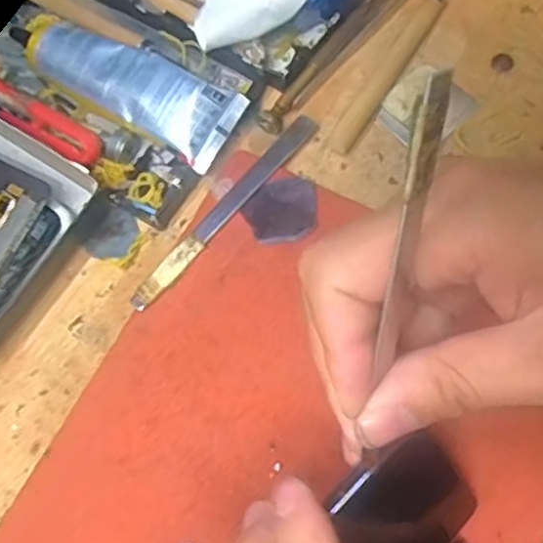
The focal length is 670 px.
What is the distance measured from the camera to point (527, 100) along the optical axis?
0.341 m

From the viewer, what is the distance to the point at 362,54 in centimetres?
36.0

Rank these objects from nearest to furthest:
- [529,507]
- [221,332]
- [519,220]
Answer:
[519,220] < [529,507] < [221,332]

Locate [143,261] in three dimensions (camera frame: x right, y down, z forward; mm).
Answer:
(-64, -5, 334)

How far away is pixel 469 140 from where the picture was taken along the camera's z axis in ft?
1.105

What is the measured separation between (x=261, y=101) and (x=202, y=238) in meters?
0.084

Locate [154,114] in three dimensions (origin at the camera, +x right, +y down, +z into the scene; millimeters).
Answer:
(-57, -77, 332)

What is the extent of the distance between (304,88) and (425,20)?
0.254ft

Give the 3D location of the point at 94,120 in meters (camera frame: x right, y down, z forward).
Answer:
(-0.092, -0.078, 0.352)

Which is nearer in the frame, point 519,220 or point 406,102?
point 519,220

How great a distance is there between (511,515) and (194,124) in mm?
227

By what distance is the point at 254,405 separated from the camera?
0.301 m

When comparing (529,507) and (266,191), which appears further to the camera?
(266,191)

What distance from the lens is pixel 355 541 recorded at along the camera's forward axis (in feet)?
0.896

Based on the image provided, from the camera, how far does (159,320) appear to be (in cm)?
31.8

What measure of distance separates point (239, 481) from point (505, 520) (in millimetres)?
112

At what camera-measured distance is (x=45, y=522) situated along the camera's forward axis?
0.297m

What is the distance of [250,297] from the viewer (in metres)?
0.318

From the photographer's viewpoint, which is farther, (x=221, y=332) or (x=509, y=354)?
(x=221, y=332)

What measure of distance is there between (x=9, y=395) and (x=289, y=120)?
19.3 centimetres

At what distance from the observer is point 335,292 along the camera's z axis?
0.180 metres

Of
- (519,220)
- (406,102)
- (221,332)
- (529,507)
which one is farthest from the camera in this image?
(406,102)

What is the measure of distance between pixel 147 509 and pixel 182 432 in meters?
0.035
